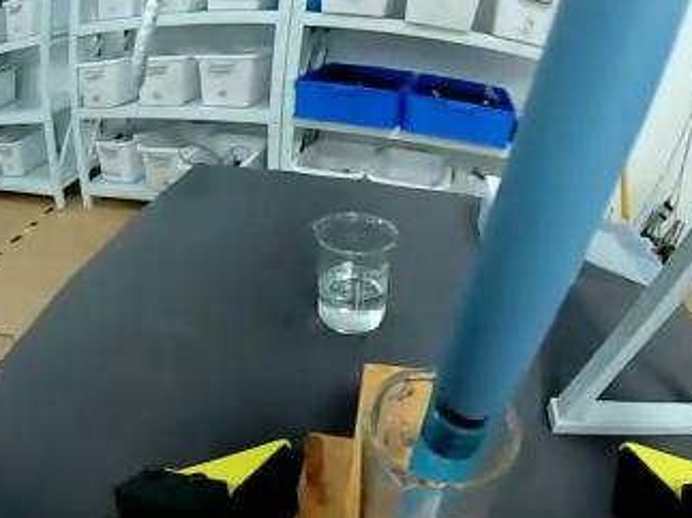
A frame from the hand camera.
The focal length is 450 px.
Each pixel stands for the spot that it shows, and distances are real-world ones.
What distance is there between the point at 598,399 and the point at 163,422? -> The distance is about 34 cm.
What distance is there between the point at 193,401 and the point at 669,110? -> The distance is about 252 cm.
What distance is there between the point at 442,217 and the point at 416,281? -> The distance is about 16 cm.
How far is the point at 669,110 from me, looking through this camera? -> The depth is 184 cm.
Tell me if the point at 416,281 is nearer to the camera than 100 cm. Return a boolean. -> True
